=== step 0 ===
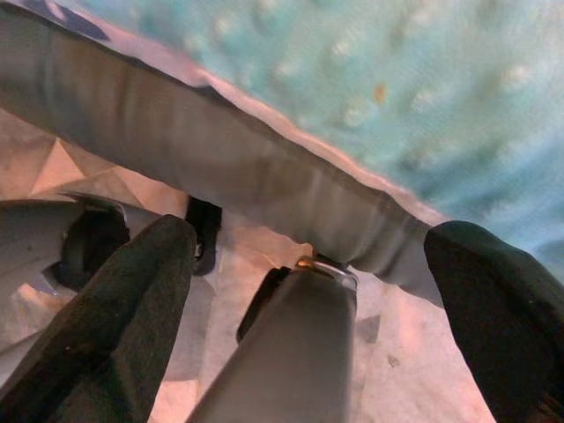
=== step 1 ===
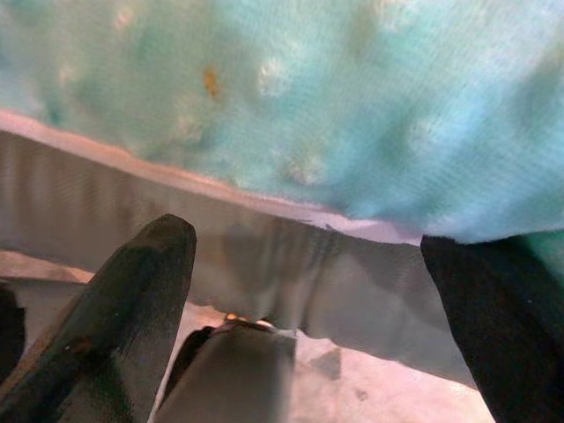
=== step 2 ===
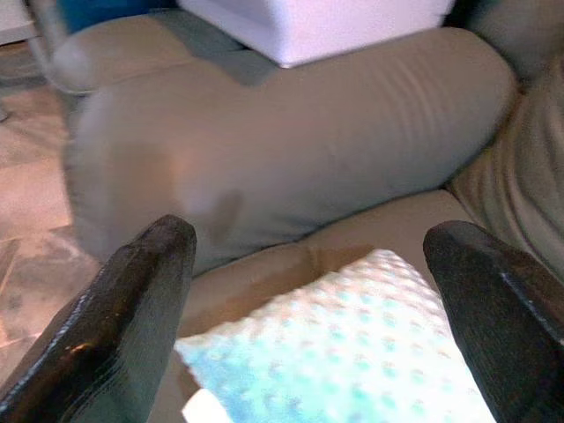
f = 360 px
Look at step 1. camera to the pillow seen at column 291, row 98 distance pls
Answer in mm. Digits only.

60

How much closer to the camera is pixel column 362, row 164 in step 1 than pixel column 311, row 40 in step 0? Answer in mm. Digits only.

42

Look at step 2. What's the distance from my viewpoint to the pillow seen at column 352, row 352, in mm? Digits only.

269

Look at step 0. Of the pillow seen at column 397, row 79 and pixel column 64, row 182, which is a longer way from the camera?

pixel column 64, row 182

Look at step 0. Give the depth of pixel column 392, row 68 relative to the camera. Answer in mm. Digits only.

103

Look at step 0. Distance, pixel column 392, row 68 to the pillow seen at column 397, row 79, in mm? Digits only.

4

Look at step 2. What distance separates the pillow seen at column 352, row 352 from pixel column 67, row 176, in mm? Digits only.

336

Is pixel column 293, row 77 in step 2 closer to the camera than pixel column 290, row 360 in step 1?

no

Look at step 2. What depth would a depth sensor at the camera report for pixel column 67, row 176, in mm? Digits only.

382

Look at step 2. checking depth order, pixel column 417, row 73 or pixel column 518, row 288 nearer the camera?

pixel column 518, row 288

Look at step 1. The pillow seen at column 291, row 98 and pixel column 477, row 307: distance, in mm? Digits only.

57

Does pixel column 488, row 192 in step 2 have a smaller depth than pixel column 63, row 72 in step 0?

no

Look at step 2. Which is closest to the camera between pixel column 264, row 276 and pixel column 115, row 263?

pixel column 115, row 263

